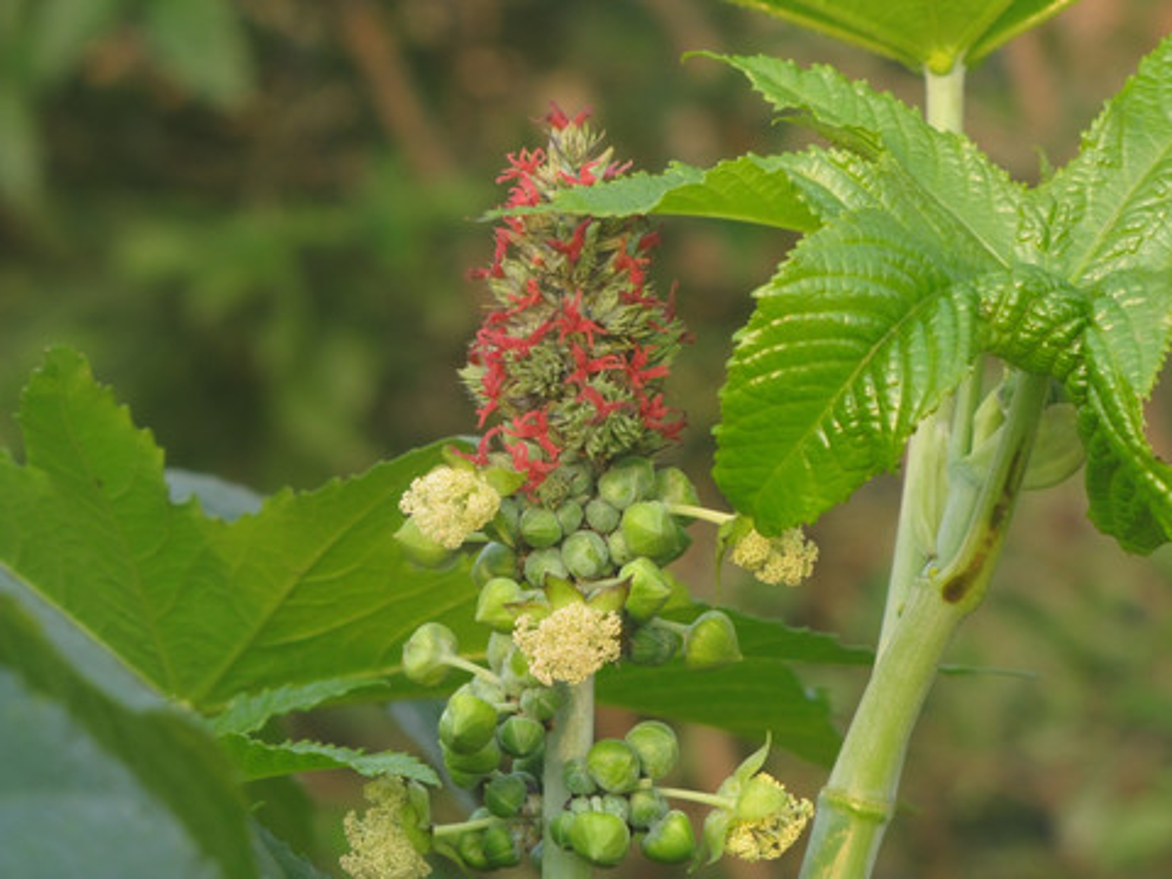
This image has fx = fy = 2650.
Jaw opening for the green flower bud at column 428, row 653? Answer in mm. No need to be exact. Leave out the unit.
Answer:
8
Can you estimate how wide the yellow stamen cluster at column 570, row 643 actually is? Answer in mm. No need to be exact. Leave out the unit.
Answer:
16
Not the length, the width: how wide is the flower cluster at column 570, row 321? Answer in mm. No need to be exact. Leave out the unit.
Answer:
32
